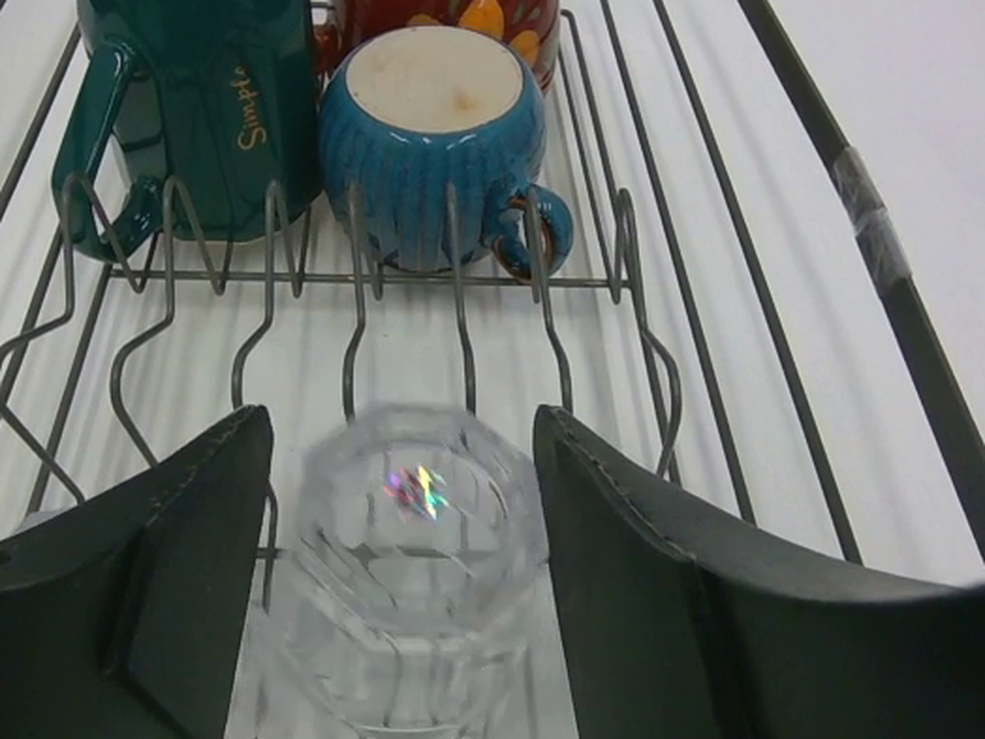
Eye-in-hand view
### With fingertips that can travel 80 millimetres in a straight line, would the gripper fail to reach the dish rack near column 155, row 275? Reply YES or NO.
YES

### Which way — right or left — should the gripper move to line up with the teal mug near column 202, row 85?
left

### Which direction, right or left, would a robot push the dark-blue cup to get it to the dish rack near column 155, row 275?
left

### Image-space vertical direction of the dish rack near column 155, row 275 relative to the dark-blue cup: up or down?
down

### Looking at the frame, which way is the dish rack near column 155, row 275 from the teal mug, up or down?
down

